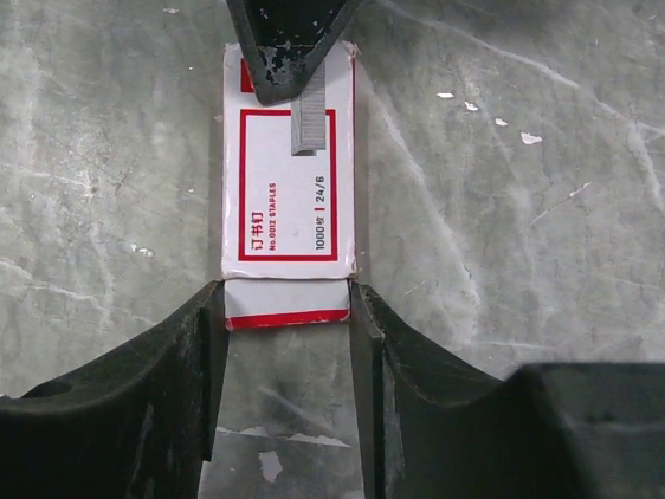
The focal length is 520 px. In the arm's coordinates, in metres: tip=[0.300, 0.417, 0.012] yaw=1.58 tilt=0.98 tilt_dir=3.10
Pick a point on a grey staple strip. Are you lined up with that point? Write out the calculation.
Grey staple strip: pixel (308, 128)
Going straight down, the gripper lands at: (290, 297)
Error right in the picture ≈ 0.004 m
Error up in the picture ≈ 0.047 m
Picture right, in the arm's axes = (cos(yaw), sin(yaw)) = (cos(1.58), sin(1.58)) = (-0.009, 1.000)
Picture up, in the arm's axes = (-sin(yaw), cos(yaw)) = (-1.000, -0.009)
Move = error right * picture right + error up * picture up = 0.004 * (-0.009, 1.000) + 0.047 * (-1.000, -0.009) = (-0.047, 0.004) m
Goal = tip + move = (0.300, 0.417) + (-0.047, 0.004) = (0.253, 0.421) m
Distance to move = sqrt((-0.047)^2 + 0.004^2) = 0.047 m
Lined up (within 0.02 m)? 0.047 >= 0.02, so no
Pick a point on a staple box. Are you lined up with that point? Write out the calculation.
Staple box: pixel (286, 205)
Going straight down, the gripper lands at: (290, 297)
Error right in the picture ≈ -0.002 m
Error up in the picture ≈ 0.025 m
Picture right, in the arm's axes = (cos(yaw), sin(yaw)) = (cos(1.58), sin(1.58)) = (-0.009, 1.000)
Picture up, in the arm's axes = (-sin(yaw), cos(yaw)) = (-1.000, -0.009)
Move = error right * picture right + error up * picture up = -0.002 * (-0.009, 1.000) + 0.025 * (-1.000, -0.009) = (-0.025, -0.002) m
Goal = tip + move = (0.300, 0.417) + (-0.025, -0.002) = (0.275, 0.415) m
Distance to move = sqrt((-0.025)^2 + (-0.002)^2) = 0.025 m
Lined up (within 0.02 m)? 0.025 >= 0.02, so no
